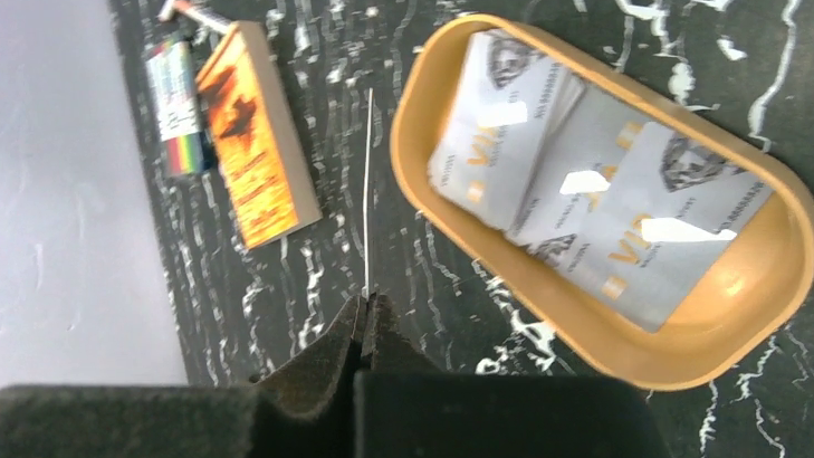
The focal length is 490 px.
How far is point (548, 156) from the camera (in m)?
0.23
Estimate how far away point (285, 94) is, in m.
0.40
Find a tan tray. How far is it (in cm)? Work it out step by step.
Location: (752, 289)
Edges: (400, 105), (786, 319)
Size in pixels = sqrt((786 - 400)**2 + (319 - 105)**2) = 441 px
Actual size ~ 18.9 cm
Depth = focal length * actual size / size in pixels = 490 * 18.9 / 441 = 21.0 cm
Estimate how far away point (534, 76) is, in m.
0.22
